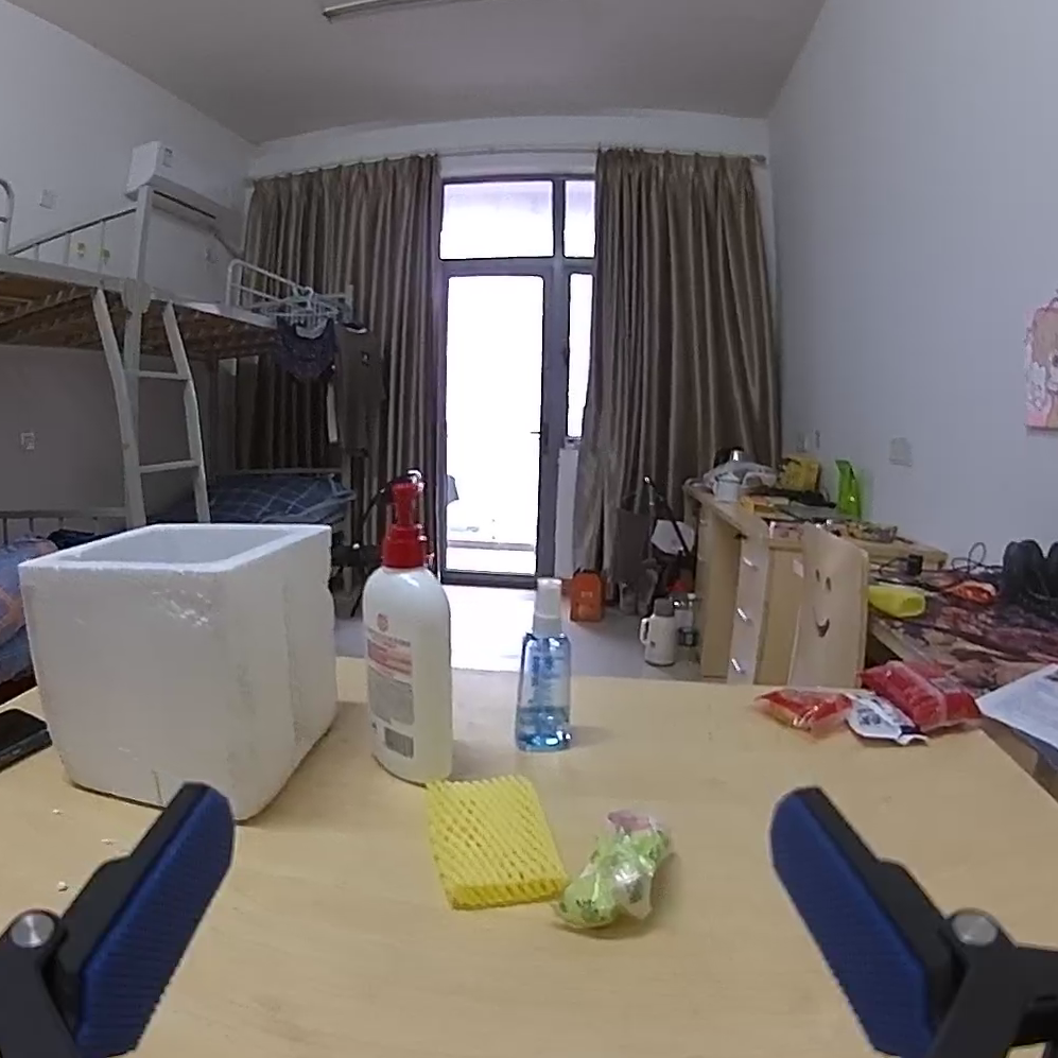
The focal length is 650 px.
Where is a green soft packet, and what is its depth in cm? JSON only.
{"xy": [614, 879], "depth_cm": 28.5}
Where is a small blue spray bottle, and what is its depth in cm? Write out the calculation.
Position in the image: (542, 677)
Opposite edges: (543, 577), (543, 751)
Size in the image = 751 − 577 = 174 px
Real size ≈ 12.9 cm
Distance = focal length × real size ÷ size in the image = 650 × 12.9 ÷ 174 = 48.2 cm
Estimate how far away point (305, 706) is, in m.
0.444
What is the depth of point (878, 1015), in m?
0.063
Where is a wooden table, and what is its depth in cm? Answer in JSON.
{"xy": [500, 1047], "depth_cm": 21.9}
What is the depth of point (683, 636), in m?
2.752
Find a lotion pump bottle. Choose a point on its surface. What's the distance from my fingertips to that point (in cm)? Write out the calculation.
Where the fingertips would meet: at (506, 783), depth ≈ 12.9 cm
Lotion pump bottle: at (408, 672), depth ≈ 40.2 cm
Forward = object depth − fingertip depth = 40.2 − 12.9 = 27.3 cm
Right of the fingertips ≈ -5.9 cm
Down from the fingertips ≈ 0.6 cm
Straight-line distance = √(forward² + right² + down²) = √(27.3² + (-5.9)² + 0.6²) = 27.9 cm
